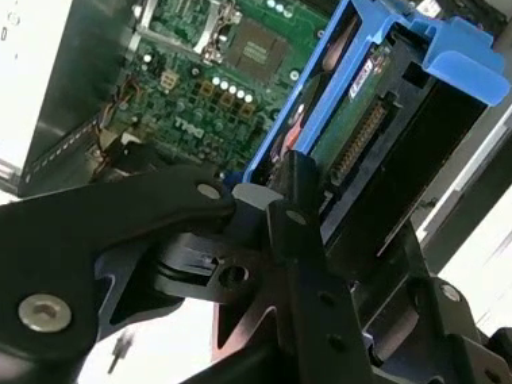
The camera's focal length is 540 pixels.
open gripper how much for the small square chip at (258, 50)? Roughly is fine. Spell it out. four centimetres
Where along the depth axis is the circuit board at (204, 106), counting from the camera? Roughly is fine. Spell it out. forty-five centimetres
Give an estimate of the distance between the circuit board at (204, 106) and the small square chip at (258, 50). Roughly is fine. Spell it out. seven centimetres
